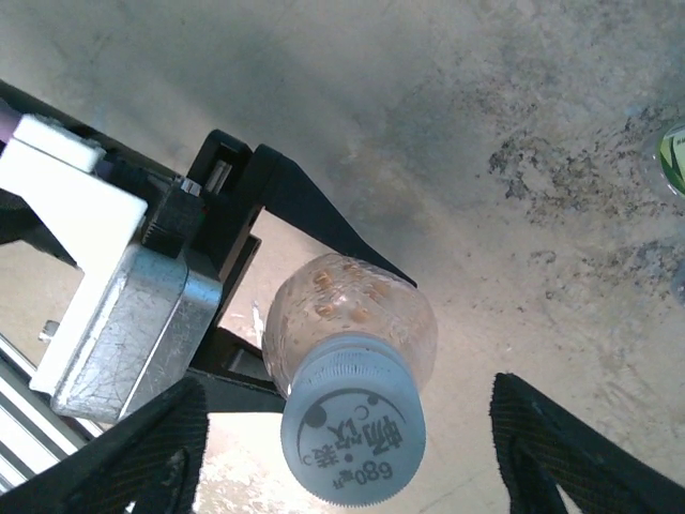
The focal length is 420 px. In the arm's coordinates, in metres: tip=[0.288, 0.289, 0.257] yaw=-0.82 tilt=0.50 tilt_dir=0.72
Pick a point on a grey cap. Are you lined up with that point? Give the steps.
Grey cap: at (353, 428)
Going straight down, the gripper lands at: (349, 397)
Offset right in the image ≈ 0.001 m
Offset up in the image ≈ -0.005 m
Image right, in the arm's axes = (cos(yaw), sin(yaw)) = (cos(-0.82), sin(-0.82)) = (0.682, -0.731)
Image up, in the arm's axes = (-sin(yaw), cos(yaw)) = (0.731, 0.682)
Move = offset right * image right + offset up * image up = 0.001 * (0.682, -0.731) + (-0.005) * (0.731, 0.682) = (-0.003, -0.004) m
New position = tip + move = (0.288, 0.289) + (-0.003, -0.004) = (0.285, 0.285) m
Distance to move = sqrt((-0.003)^2 + (-0.004)^2) = 0.005 m
Lined up (within 0.02 m)? 0.005 < 0.02, so yes
